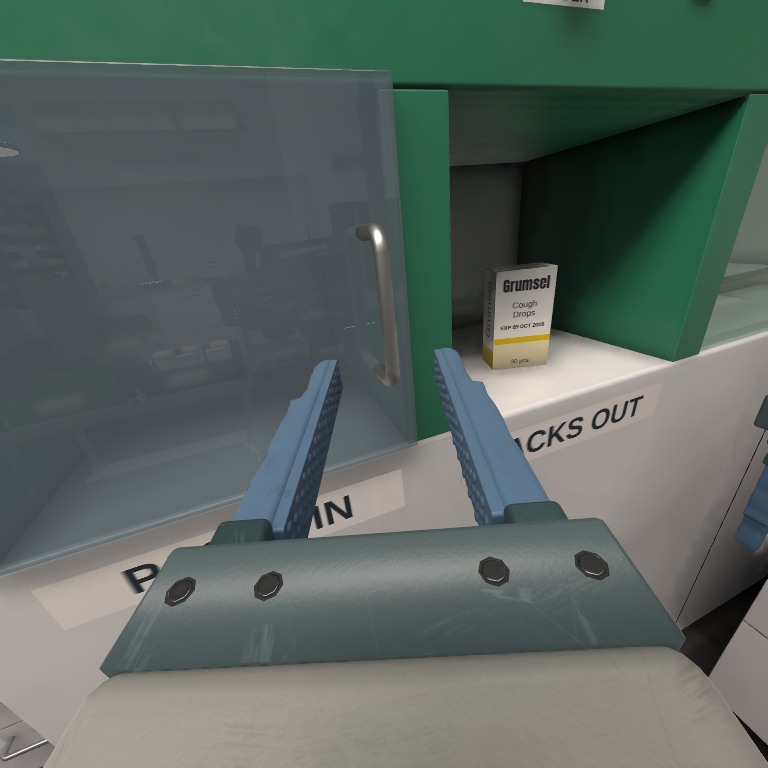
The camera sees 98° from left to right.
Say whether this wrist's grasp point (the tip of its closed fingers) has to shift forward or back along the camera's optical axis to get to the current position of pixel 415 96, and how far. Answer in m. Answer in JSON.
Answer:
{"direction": "forward", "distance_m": 0.045}

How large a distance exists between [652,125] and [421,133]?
0.353 m

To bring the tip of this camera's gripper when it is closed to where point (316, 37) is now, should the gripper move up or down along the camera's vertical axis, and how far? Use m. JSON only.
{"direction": "up", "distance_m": 0.188}

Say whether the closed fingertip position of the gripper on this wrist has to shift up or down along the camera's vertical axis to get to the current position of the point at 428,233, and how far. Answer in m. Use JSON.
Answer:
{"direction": "up", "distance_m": 0.107}

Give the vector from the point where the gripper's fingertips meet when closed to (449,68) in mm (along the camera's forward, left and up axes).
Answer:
(46, -41, 198)

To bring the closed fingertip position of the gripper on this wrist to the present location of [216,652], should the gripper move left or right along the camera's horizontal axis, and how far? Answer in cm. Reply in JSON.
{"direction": "left", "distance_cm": 2.5}

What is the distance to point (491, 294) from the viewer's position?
0.425 m

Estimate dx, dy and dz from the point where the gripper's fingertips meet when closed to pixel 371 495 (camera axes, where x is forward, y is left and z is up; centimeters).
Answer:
(15.8, 1.4, -11.8)

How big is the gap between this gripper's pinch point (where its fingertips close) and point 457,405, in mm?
60

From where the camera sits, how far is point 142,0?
159 millimetres

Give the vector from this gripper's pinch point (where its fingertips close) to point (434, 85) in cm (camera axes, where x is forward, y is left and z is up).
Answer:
(4.7, -3.1, 18.8)

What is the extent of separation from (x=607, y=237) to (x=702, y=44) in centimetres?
21.1

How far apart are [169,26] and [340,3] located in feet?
0.301

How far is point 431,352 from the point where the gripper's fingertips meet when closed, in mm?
129

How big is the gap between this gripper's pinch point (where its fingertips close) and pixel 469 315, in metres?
0.517

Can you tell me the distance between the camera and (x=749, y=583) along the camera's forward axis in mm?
955

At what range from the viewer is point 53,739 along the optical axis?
0.302 metres

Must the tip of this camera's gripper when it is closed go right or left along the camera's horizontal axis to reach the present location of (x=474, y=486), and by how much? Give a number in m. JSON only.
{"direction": "right", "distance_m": 0.023}

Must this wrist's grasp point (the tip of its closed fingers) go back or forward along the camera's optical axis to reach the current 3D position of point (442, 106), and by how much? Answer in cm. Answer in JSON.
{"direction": "forward", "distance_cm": 5.3}

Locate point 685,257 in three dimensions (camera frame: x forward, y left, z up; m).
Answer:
(0.383, -0.350, 0.147)
